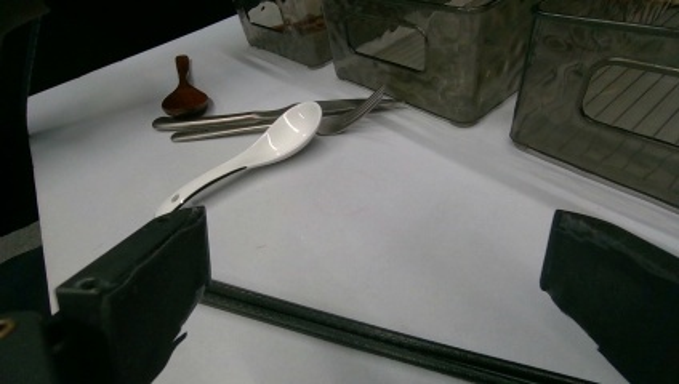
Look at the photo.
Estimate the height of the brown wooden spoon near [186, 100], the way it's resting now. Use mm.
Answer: approx. 20 millimeters
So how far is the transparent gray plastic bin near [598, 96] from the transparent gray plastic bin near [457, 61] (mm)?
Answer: approx. 76 millimeters
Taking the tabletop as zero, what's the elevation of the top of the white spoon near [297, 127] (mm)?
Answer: approx. 22 millimeters
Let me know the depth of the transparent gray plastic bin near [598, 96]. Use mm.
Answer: approx. 166 millimeters
